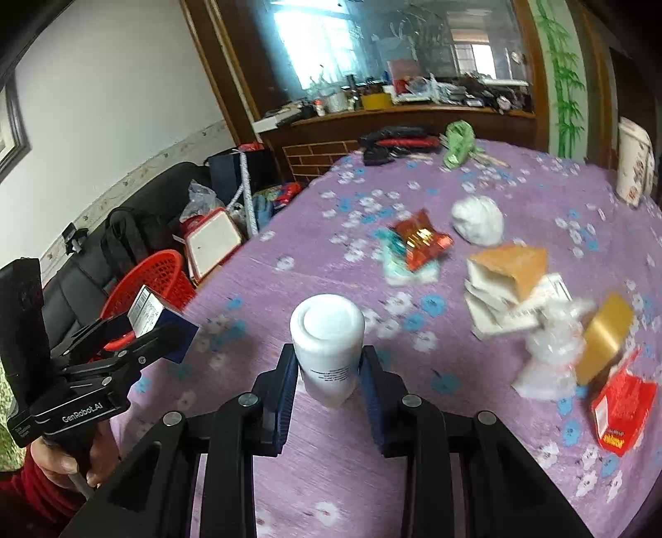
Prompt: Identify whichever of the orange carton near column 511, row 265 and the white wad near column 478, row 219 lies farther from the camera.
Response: the white wad

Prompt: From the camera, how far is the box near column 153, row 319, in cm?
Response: 14.4 centimeters

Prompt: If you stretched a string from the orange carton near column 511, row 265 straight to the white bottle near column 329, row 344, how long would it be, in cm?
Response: 15.6 centimeters

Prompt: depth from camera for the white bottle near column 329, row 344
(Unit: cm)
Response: 10.9 centimeters

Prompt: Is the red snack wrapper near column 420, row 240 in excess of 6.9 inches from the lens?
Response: yep

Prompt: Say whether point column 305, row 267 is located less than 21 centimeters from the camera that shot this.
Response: nope

